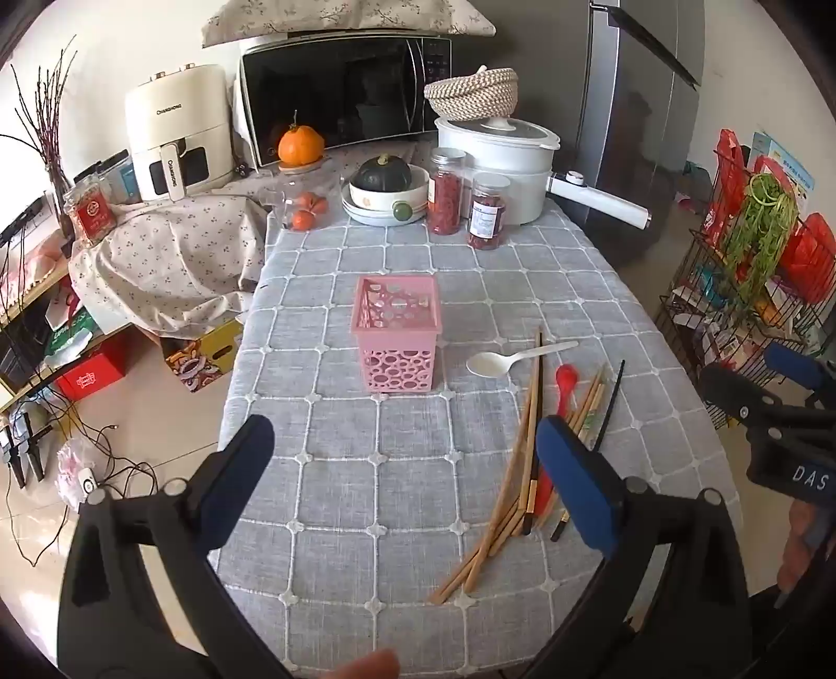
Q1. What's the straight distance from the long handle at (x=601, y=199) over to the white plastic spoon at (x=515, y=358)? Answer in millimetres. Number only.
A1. 364

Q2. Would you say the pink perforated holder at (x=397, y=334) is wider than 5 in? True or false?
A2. false

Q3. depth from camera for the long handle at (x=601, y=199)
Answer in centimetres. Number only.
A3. 45.8

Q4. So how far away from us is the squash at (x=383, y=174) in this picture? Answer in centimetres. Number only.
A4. 51.0

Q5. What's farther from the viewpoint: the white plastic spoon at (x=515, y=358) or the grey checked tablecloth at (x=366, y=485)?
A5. white plastic spoon

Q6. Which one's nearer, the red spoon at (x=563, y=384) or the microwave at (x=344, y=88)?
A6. red spoon

